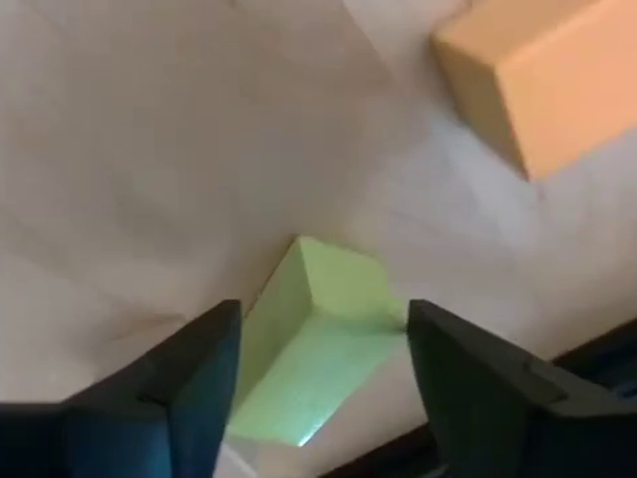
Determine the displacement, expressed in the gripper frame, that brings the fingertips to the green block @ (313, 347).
left by 3 mm, down by 7 mm, back by 3 mm
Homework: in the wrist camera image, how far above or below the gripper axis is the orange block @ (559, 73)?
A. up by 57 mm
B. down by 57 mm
A. up by 57 mm
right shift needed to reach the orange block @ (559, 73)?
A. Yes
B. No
A. Yes
